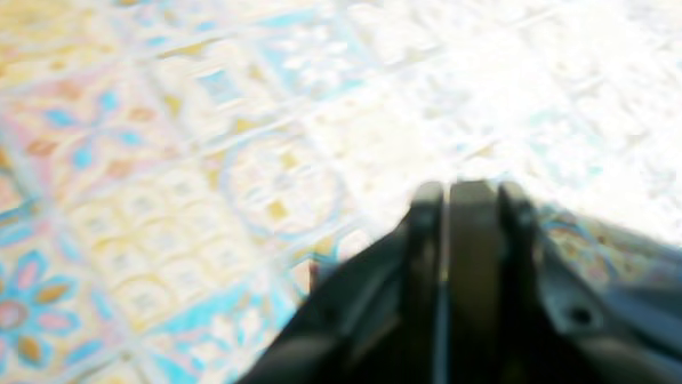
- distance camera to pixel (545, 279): 8.7 centimeters.
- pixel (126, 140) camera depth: 45.2 centimeters.
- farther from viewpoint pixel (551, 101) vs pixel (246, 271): Pixel (551, 101).
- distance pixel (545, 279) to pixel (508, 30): 59.6 centimeters.
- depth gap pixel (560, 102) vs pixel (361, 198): 12.5 centimeters.
